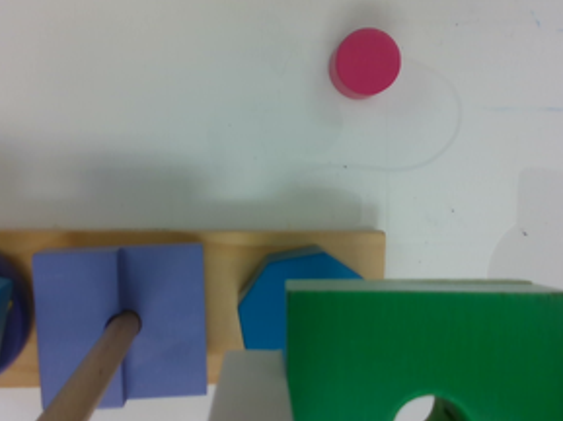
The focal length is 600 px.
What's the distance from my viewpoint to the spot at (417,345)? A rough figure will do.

Its depth is about 4 inches.

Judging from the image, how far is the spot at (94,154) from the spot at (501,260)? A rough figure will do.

That's roughly 10 inches.

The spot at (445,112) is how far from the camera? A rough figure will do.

Depth: 14 inches.

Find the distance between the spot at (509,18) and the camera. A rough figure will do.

Roughly 14 inches from the viewpoint.

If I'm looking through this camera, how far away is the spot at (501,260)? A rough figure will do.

The camera is 14 inches from the spot at (501,260).

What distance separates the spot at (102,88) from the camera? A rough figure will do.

Around 13 inches.

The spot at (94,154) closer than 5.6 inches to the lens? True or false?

False

